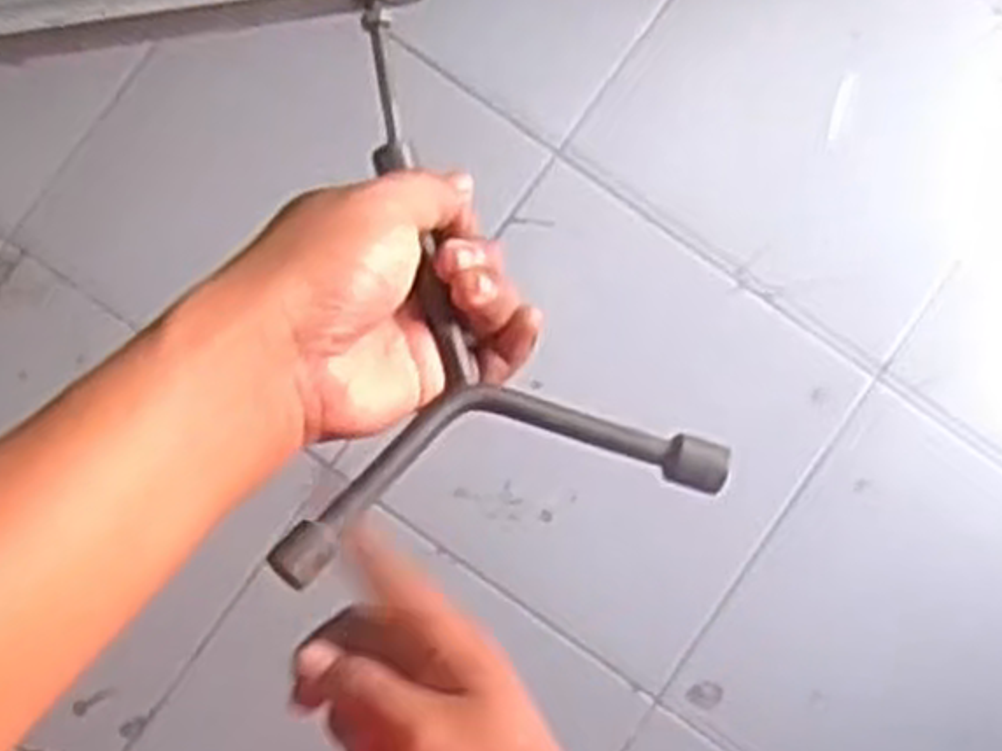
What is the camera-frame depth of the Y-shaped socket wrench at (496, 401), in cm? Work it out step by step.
Edge pixels: (416, 308), (730, 475)
Physical size across the view ≈ 11.9 cm
Size in pixels = √((730 - 416)² + (475 - 308)²) = 356 px
Focal length ≈ 1410 px
Distance = focal length × physical size / size in pixels = 1410 × 11.9 / 356 = 47.1 cm
